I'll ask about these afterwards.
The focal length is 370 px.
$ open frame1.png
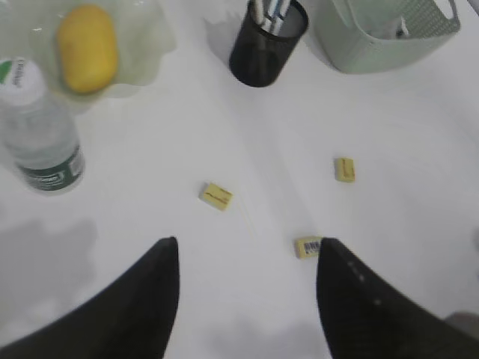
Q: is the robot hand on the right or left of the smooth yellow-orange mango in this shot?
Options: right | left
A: right
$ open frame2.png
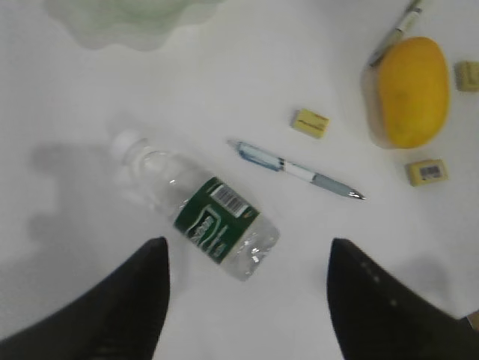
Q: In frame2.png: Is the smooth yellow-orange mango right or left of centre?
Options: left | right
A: right
